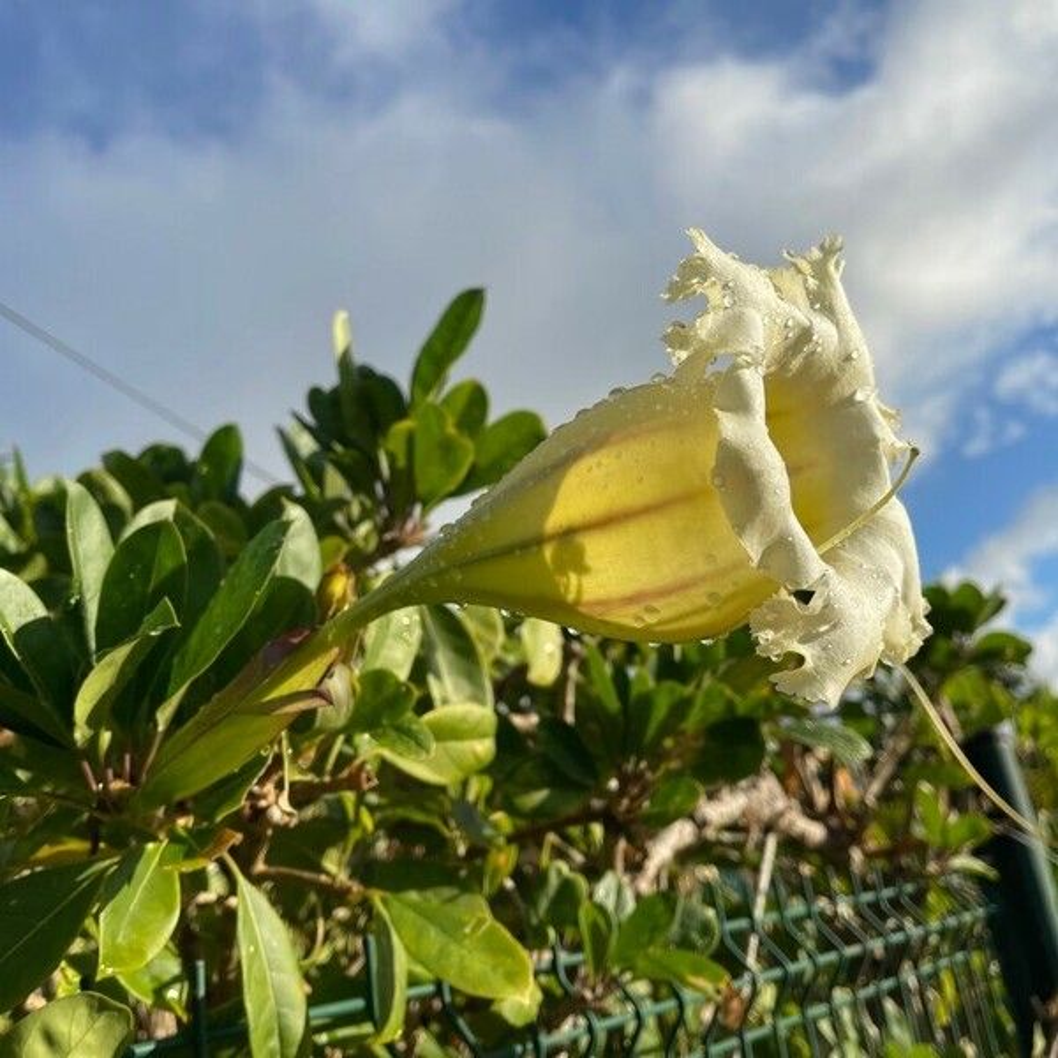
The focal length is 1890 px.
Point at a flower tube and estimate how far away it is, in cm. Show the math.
Position in the image: (711, 494)
Endpoints: (325, 637), (896, 420)
Apparent span = √((896 − 325)² + (637 − 420)²) = 611 px
Physical span ≈ 17.0 cm
Depth = focal length × physical span ÷ apparent span = 1890 × 17.0 ÷ 611 = 52.6 cm
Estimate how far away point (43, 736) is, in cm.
55.9
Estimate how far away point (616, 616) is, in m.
0.526
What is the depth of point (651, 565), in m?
0.522
